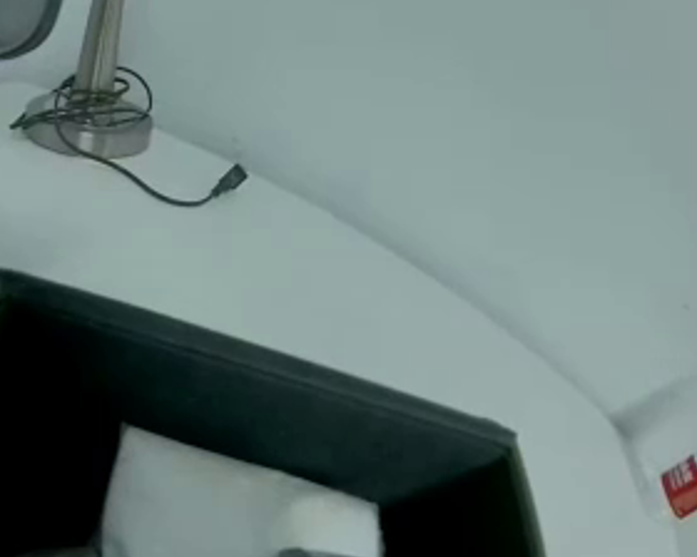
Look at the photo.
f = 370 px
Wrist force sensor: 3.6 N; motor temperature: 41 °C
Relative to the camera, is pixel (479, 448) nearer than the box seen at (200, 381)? no
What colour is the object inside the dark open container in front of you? The object inside it is white.
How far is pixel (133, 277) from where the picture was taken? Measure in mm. That's 239 mm.
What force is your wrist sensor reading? 3.6 N
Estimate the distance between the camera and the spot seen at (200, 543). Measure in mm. Estimated at 89 mm.
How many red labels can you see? There is one red label.
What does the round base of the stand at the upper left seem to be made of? Shiny silver metal
